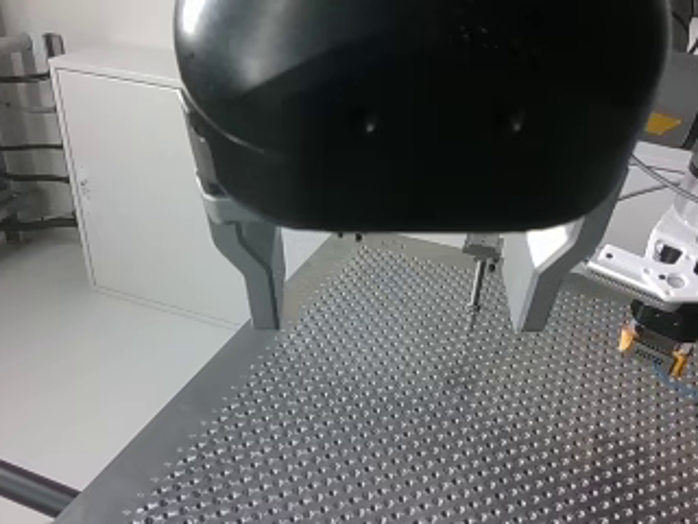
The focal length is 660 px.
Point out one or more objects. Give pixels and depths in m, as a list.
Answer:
- slim post (474, 287): 0.873 m

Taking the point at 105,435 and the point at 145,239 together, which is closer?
the point at 105,435

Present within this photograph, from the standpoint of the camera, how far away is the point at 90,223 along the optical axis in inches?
76.75

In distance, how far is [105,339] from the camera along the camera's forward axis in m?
1.883

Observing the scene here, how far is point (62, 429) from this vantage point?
1565 mm

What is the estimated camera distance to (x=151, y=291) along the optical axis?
6.580 feet

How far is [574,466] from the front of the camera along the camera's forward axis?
0.638 m

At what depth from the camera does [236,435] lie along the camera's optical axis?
64.9 centimetres

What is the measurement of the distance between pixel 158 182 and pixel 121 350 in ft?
1.567

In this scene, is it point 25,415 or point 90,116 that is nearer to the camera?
point 25,415

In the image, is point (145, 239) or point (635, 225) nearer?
point (635, 225)

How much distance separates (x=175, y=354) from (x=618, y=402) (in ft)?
4.468

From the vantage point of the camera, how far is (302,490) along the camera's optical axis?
23.39 inches

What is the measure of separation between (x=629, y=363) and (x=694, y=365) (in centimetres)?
8.0

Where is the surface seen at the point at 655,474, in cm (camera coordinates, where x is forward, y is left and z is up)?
(63.4, -29.5, -20.5)

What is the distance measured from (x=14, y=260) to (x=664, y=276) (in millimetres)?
2169

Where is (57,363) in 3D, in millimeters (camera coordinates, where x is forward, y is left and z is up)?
(1774, 779, -272)

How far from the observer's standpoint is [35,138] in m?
2.155
